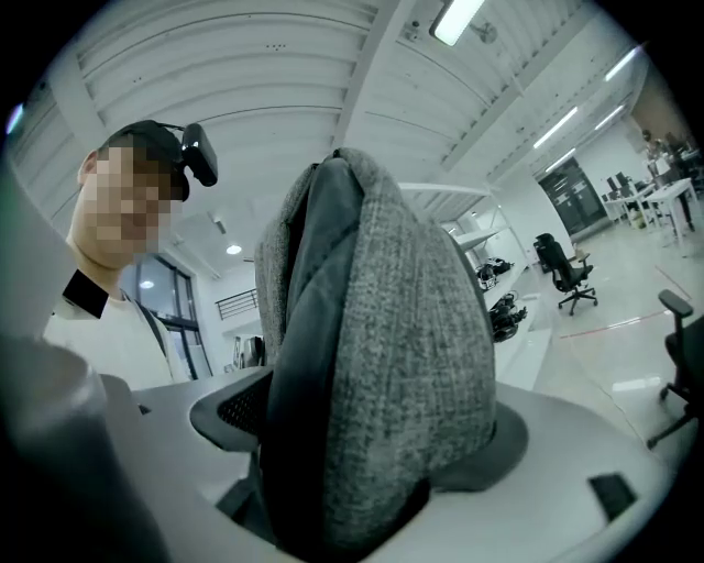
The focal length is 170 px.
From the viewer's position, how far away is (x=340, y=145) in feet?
4.383

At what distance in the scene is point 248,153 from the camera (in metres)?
1.089

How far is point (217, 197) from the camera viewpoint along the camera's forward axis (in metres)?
1.220

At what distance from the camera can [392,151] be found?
1.746 m

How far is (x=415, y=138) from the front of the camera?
5.354 feet

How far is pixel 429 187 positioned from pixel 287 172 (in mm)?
1421

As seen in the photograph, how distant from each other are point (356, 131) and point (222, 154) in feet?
4.093

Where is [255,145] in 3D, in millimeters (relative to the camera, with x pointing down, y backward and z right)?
(-1204, -1070, -838)

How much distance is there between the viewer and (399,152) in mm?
1800

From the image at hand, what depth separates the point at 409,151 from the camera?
6.008 ft

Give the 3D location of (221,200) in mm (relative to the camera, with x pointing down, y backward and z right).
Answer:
(-826, -1287, -1288)

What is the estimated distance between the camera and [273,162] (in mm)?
1312

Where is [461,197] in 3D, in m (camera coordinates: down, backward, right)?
(-0.848, -1.340, 1.059)

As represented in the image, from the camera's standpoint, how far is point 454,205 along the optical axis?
1.473m
